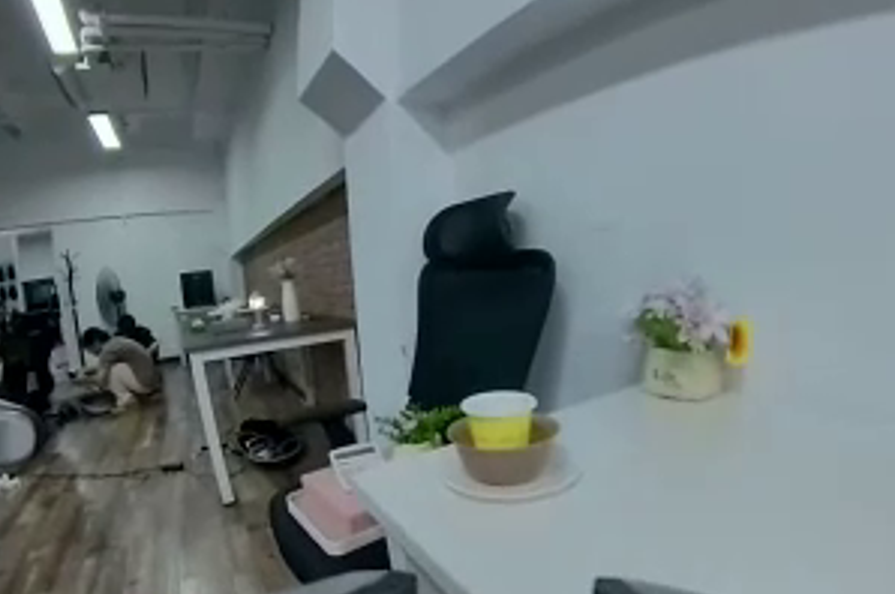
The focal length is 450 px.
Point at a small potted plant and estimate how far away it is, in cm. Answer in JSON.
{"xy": [686, 334], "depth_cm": 63.5}
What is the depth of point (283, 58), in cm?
233.4
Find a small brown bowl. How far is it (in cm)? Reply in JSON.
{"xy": [491, 466], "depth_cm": 42.9}
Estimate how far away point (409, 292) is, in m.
1.30
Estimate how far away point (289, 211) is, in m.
2.59
